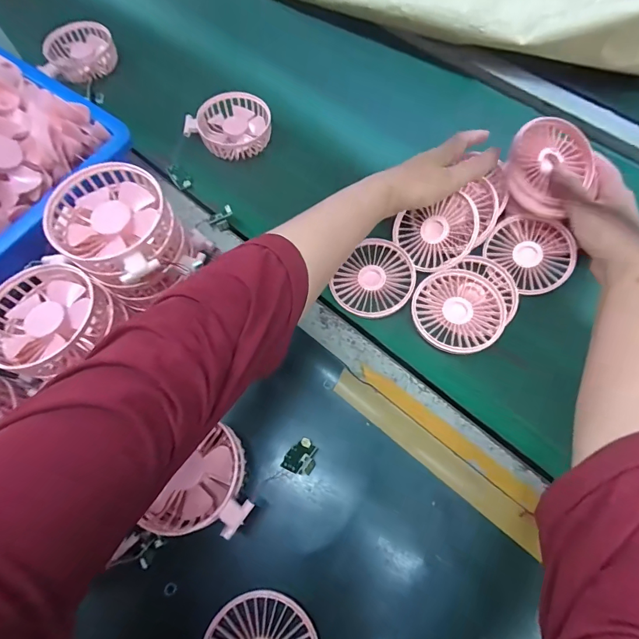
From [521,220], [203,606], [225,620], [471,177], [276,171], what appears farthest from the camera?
[276,171]

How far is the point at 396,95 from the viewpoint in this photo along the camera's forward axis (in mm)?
591

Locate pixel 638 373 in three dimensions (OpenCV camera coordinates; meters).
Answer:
(0.233, 0.039, 0.289)

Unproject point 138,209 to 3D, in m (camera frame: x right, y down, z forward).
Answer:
(-0.149, -0.091, 0.325)

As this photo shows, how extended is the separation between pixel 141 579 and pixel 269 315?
24.3cm

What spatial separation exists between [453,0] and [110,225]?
0.541m

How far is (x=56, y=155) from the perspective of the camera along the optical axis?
0.378 m

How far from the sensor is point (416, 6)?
0.544m

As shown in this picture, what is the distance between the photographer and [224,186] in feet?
1.633

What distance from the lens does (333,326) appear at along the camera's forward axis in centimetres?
39.6

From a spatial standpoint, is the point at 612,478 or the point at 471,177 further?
the point at 471,177

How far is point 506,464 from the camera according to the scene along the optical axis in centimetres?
33.8

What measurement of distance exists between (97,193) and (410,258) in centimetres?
30.1

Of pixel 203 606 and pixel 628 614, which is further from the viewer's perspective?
pixel 203 606

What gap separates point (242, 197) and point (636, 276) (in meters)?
0.425

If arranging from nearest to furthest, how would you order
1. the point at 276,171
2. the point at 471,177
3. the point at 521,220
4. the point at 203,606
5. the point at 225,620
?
the point at 225,620 → the point at 203,606 → the point at 471,177 → the point at 521,220 → the point at 276,171

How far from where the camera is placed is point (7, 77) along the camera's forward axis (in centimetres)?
39.9

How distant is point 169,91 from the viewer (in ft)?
1.969

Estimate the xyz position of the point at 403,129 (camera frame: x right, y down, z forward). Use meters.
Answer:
(0.130, -0.297, 0.616)

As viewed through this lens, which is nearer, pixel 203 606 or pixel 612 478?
pixel 612 478

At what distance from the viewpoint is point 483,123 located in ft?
2.044

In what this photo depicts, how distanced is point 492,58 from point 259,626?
2.271 feet

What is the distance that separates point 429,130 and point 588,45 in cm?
21.2
